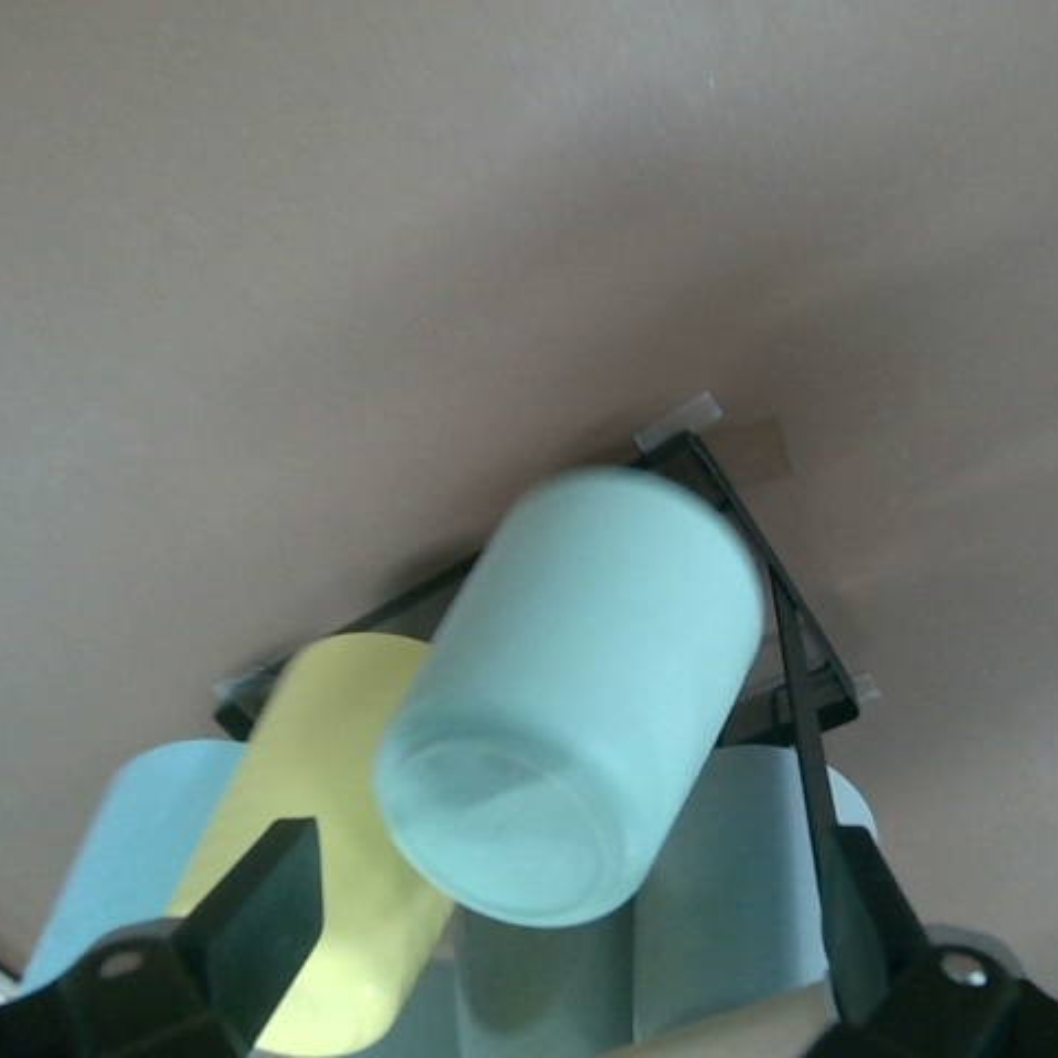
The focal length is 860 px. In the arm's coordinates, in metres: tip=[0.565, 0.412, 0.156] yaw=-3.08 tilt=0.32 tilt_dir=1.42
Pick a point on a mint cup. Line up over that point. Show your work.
Mint cup: pixel (576, 695)
Spot straight below the gripper: (582, 827)
Offset right in the picture ≈ -0.001 m
Offset up in the picture ≈ 0.024 m
Picture right, in the arm's axes = (cos(yaw), sin(yaw)) = (cos(-3.08), sin(-3.08)) = (-0.998, -0.062)
Picture up, in the arm's axes = (-sin(yaw), cos(yaw)) = (0.062, -0.998)
Move = offset right · picture right + offset up · picture up = -0.001 · (-0.998, -0.062) + 0.024 · (0.062, -0.998) = (0.002, -0.024) m
Goal = tip + move = (0.565, 0.412) + (0.002, -0.024) = (0.567, 0.388) m
Length of the move = √(0.002² + (-0.024)²) = 0.024 m
Lined up to begin with (within 0.02 m)? 0.024 ≥ 0.02, so no
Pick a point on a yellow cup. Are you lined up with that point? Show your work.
Yellow cup: pixel (333, 739)
Spot straight below the gripper: (582, 827)
Offset right in the picture ≈ -0.065 m
Offset up in the picture ≈ -0.009 m, ignoring height (the point only appears above the landing spot because of the viewpoint)
Picture right, in the arm's axes = (cos(yaw), sin(yaw)) = (cos(-3.08), sin(-3.08)) = (-0.998, -0.062)
Picture up, in the arm's axes = (-sin(yaw), cos(yaw)) = (0.062, -0.998)
Move = offset right · picture right + offset up · picture up = -0.065 · (-0.998, -0.062) + (-0.009) · (0.062, -0.998) = (0.064, 0.013) m
Goal = tip + move = (0.565, 0.412) + (0.064, 0.013) = (0.629, 0.425) m
Length of the move = √(0.064² + 0.013²) = 0.065 m
Lined up (within 0.02 m)? 0.065 ≥ 0.02, so no
